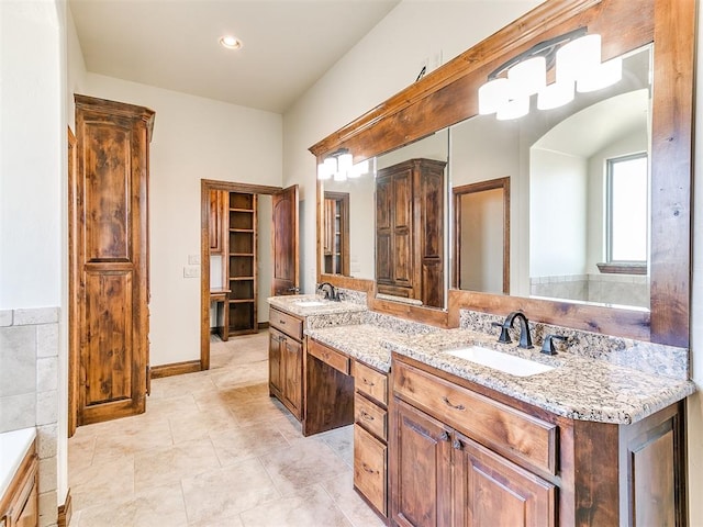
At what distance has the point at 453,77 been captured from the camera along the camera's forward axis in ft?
6.84

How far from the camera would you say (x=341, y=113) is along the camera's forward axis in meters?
3.44

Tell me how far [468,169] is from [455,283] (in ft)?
2.16

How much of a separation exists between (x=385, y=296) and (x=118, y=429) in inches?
90.5

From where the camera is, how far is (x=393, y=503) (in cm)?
172

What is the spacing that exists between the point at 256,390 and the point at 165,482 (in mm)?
1459

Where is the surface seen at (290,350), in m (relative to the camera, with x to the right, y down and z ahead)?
(-0.48, 0.68, 2.87)

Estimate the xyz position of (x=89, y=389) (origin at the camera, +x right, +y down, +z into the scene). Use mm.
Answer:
(-2100, 1008, 2941)

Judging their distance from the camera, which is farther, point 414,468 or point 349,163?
point 349,163

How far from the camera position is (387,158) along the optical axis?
2727 mm

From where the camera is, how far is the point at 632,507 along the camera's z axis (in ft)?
3.44

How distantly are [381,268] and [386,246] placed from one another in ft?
0.56

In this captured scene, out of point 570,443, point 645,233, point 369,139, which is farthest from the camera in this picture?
point 369,139

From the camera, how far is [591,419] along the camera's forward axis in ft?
3.18

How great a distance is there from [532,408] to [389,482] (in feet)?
3.15

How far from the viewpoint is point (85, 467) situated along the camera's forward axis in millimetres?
2330

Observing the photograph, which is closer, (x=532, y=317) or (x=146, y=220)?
(x=532, y=317)

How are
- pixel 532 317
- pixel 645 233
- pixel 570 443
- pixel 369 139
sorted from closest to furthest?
pixel 570 443 < pixel 645 233 < pixel 532 317 < pixel 369 139

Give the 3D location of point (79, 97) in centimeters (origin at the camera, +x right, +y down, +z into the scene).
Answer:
(-208, -127, 280)

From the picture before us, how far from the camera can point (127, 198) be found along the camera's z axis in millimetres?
3025

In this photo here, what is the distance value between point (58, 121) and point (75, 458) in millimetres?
2137

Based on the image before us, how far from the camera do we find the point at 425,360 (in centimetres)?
146
